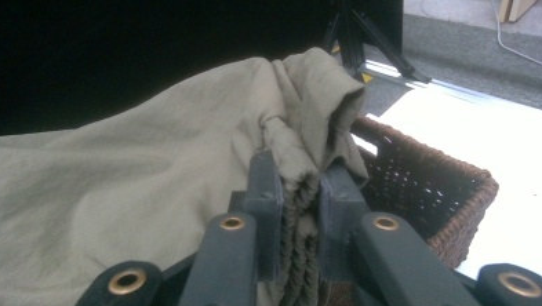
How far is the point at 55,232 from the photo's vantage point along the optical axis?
0.612 feet

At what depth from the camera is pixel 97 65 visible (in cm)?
85.7

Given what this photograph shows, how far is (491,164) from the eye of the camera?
335 mm

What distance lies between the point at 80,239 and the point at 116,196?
0.106 feet

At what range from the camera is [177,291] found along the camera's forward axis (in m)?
0.062

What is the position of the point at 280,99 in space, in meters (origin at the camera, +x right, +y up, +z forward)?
(0.004, 0.021, 0.118)

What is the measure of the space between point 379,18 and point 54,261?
136.3 cm

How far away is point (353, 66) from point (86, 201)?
57.50 inches

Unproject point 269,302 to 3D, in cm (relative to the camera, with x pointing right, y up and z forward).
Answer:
(0.0, -4.4, 8.7)

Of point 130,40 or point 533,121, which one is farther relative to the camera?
point 130,40

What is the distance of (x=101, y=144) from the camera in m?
0.203

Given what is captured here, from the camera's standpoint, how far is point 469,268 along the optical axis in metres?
0.267

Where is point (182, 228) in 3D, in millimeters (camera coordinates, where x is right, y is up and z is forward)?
(-41, -35, 139)

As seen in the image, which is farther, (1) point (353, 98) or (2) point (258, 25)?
(2) point (258, 25)

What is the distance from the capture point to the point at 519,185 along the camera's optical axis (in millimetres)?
304

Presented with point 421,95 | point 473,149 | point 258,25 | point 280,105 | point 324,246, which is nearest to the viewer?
point 324,246

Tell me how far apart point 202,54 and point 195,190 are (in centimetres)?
97.8

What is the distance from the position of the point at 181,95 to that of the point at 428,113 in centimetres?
34.9

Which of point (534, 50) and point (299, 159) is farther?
point (534, 50)

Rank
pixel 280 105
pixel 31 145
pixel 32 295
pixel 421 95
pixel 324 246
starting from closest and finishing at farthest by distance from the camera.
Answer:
pixel 324 246 → pixel 280 105 → pixel 32 295 → pixel 31 145 → pixel 421 95

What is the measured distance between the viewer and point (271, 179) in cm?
8.6

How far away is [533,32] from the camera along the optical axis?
1283 mm

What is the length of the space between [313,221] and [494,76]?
147.3cm
